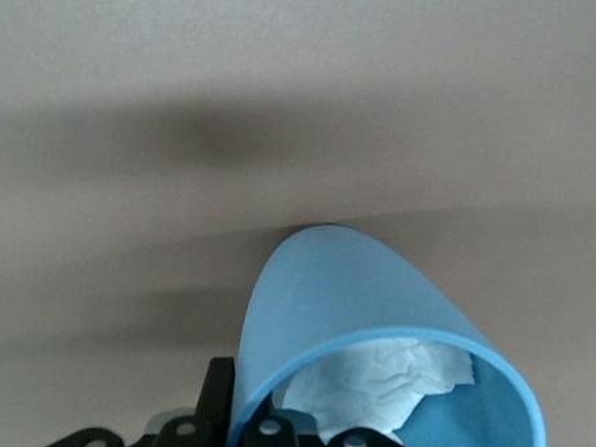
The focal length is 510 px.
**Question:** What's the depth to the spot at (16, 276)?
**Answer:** 20.8 centimeters

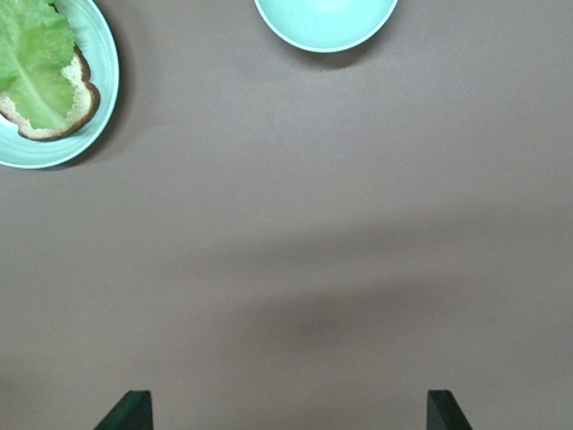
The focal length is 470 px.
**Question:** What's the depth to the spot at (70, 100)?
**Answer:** 47.3 centimeters

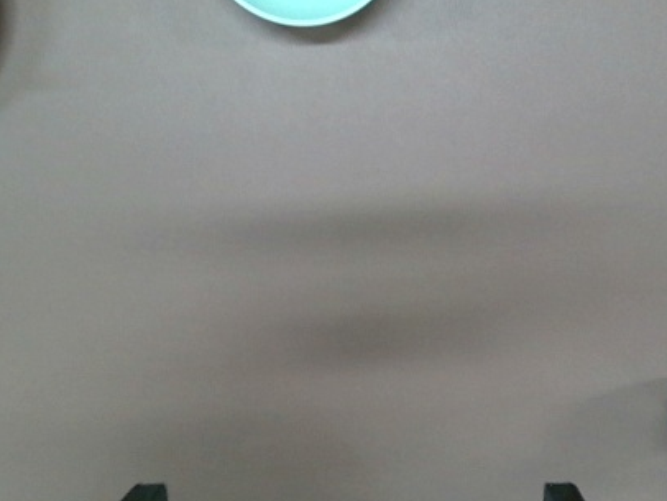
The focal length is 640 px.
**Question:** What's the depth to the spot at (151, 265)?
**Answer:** 50.8 centimeters

